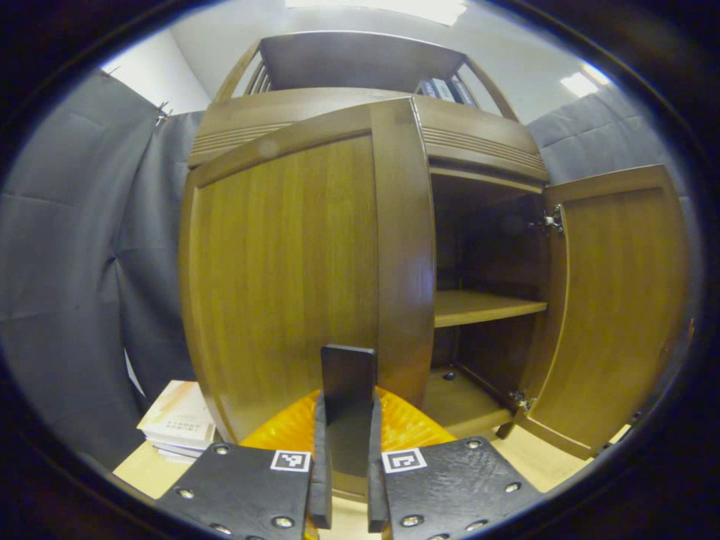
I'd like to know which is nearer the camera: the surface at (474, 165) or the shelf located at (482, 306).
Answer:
The surface at (474, 165).
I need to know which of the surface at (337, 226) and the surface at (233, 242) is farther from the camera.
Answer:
The surface at (233, 242).
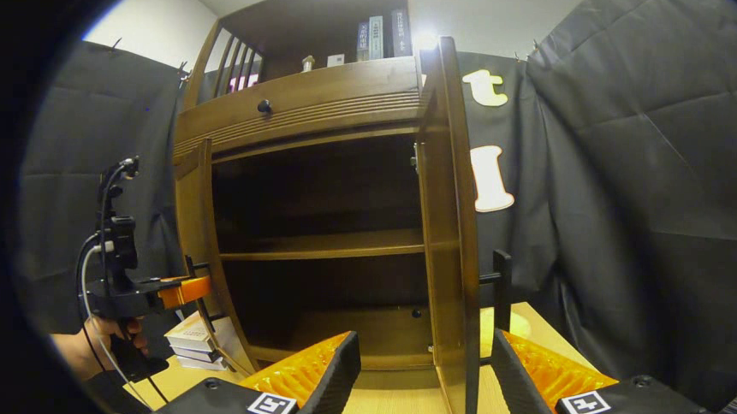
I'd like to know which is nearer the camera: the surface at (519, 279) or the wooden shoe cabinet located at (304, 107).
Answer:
The wooden shoe cabinet located at (304, 107).
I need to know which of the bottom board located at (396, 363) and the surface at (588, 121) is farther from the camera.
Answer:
The surface at (588, 121).
